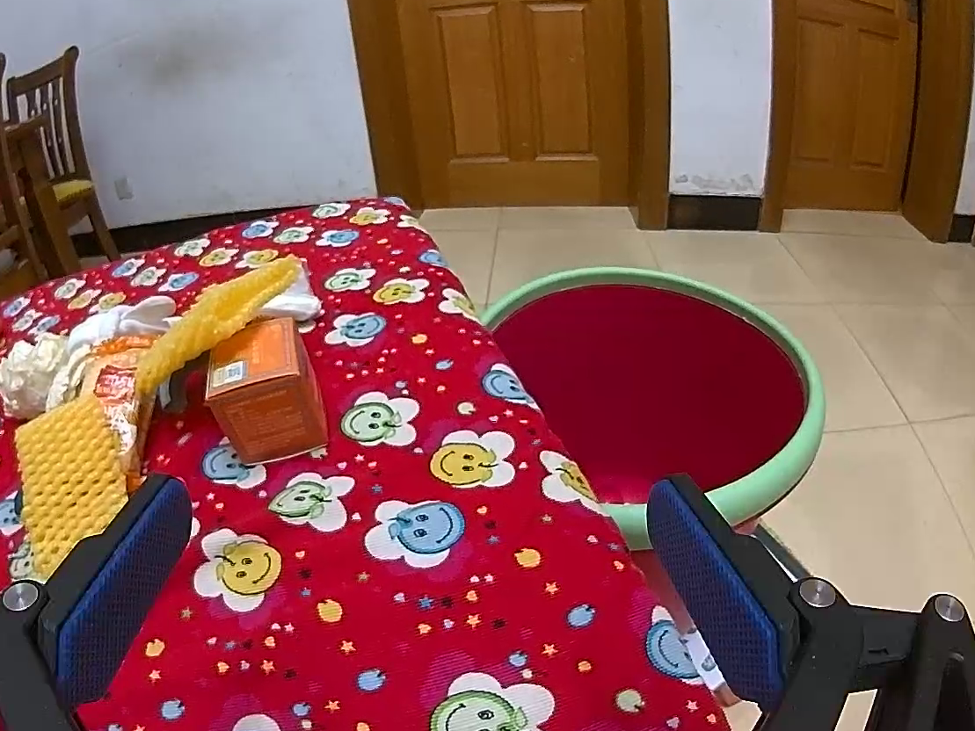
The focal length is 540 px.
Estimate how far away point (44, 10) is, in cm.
154.6
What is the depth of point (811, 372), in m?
0.267
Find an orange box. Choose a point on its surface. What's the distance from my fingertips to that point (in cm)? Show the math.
Where the fingertips would meet: pixel (428, 470), depth ≈ 12.9 cm
Orange box: pixel (262, 392), depth ≈ 22.5 cm
Ahead = object depth − fingertip depth = 22.5 − 12.9 = 9.6 cm
Right of the fingertips ≈ -7.0 cm
Down from the fingertips ≈ -0.6 cm
Total distance = √(ahead² + right² + down²) = √(9.6² + (-7.0)² + (-0.6)²) = 11.9 cm
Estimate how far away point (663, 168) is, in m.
1.580
